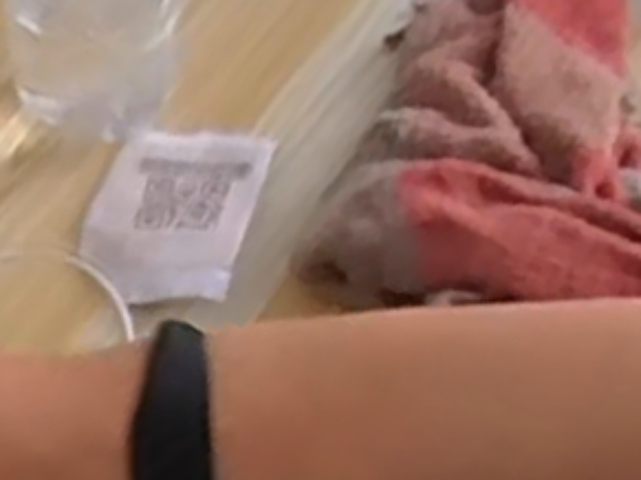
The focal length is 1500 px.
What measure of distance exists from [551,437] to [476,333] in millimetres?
31

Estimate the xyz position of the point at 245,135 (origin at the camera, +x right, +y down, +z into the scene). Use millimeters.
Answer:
(-30, -41, 599)

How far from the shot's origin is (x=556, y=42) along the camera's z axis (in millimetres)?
604

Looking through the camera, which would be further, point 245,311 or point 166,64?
point 166,64

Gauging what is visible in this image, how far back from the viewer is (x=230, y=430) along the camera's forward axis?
0.36 meters

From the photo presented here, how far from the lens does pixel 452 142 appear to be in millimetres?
557

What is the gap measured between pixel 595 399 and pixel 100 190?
0.929ft

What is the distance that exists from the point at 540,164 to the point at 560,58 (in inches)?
2.57

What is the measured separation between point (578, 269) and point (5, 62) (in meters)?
0.25

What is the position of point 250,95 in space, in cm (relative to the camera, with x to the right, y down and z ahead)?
(-2.9, -6.0, 62.7)

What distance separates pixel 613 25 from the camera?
0.62m

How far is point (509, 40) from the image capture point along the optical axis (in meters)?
0.60

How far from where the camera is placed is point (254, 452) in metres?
0.36

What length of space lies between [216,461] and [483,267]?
6.38 inches

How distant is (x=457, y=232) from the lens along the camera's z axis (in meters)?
0.50

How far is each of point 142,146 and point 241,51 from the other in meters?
0.07

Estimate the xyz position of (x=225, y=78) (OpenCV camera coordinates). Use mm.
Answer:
(-39, -67, 622)

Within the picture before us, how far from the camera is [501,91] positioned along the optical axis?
0.58m

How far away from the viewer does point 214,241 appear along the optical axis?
1.796 feet

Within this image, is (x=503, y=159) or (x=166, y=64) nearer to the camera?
(x=503, y=159)
